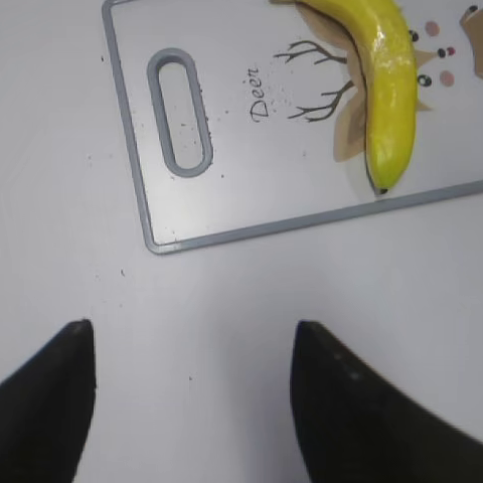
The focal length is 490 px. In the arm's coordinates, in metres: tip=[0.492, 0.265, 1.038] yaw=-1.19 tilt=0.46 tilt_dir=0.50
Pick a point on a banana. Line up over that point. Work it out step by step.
Banana: at (376, 25)
Spot straight below the gripper: (205, 301)
Error right in the picture ≈ 0.124 m
Error up in the picture ≈ 0.205 m
Picture right, in the arm's axes = (cos(yaw), sin(yaw)) = (cos(-1.19), sin(-1.19)) = (0.372, -0.928)
Picture up, in the arm's axes = (-sin(yaw), cos(yaw)) = (0.928, 0.372)
Move = error right · picture right + error up · picture up = 0.124 · (0.372, -0.928) + 0.205 · (0.928, 0.372) = (0.236, -0.039) m
Goal = tip + move = (0.492, 0.265) + (0.236, -0.039) = (0.728, 0.226) m
Distance to move = √(0.236² + (-0.039)²) = 0.239 m
Lined up already (within 0.02 m)? 0.239 ≥ 0.02, so no
